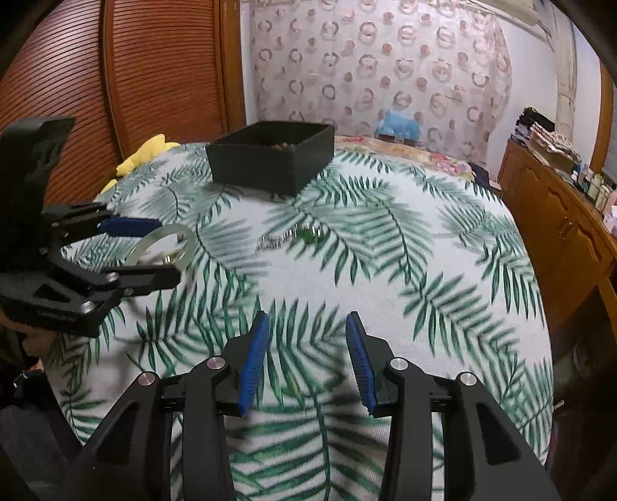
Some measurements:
The distance separating the surface at [320, 117] and the surface at [224, 295] is roughly 219.1 centimeters.
The camera is separated from the surface at [341, 155] by 34.7 centimeters.
The camera is separated from the surface at [224, 295] by 16.6 centimeters.
Along the optical axis, the surface at [302, 242] is offset behind the surface at [160, 355] by 7.5 centimeters.
The surface at [331, 289] lies at roughly 16.9 centimeters from the camera.
